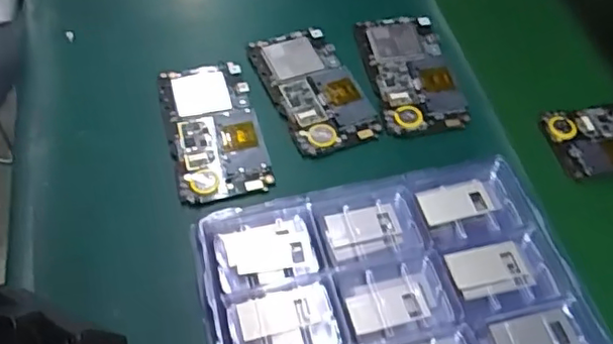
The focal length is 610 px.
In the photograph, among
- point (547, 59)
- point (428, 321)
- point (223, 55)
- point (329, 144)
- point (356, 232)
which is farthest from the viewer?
point (547, 59)

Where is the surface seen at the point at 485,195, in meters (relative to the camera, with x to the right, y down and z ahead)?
(0.113, 0.015, 0.382)

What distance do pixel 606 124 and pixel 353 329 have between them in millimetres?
291

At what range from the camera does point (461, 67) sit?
19.25 inches

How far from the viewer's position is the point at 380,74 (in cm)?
49.2

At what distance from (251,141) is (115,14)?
199mm

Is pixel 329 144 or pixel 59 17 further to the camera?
pixel 59 17

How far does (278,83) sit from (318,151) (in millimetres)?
71

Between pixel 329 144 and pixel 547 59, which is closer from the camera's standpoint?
pixel 329 144

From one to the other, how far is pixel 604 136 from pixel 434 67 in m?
0.143

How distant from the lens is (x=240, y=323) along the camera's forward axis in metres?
0.332

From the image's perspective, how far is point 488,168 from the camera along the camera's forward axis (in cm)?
38.6

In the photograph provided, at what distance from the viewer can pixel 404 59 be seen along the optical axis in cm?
50.0

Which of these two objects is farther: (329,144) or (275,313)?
(329,144)

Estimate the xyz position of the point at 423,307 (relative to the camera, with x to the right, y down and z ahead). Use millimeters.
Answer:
(66, 76, 340)

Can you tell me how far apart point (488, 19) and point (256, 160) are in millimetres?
749

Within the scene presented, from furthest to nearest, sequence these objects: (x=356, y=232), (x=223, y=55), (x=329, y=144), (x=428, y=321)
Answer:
(x=223, y=55), (x=329, y=144), (x=356, y=232), (x=428, y=321)

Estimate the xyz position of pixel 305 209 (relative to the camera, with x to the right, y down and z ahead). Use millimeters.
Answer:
(-1, 23, 370)

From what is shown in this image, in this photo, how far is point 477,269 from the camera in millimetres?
349

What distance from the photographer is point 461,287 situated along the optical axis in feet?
1.133

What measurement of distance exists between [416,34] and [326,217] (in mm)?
219

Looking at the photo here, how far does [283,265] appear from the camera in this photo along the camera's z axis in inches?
13.86

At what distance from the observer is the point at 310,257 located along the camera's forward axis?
353 millimetres
